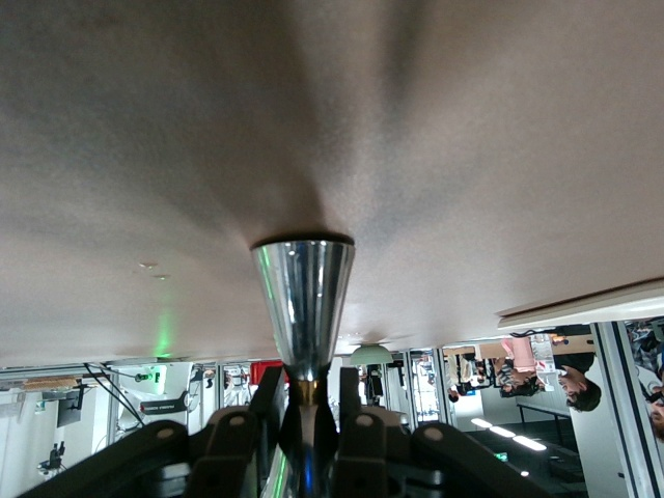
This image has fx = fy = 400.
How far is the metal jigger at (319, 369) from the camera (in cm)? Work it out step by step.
Actual size ≈ 7.6 cm
Edges: (302, 240), (332, 458)
Size in pixels = √((332 − 302)² + (458 − 240)²) = 220 px
Distance = focal length × actual size / size in pixels = 400 × 7.6 / 220 = 13.8 cm
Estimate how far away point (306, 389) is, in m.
0.144
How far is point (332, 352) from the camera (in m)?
0.150
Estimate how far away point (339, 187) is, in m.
0.107
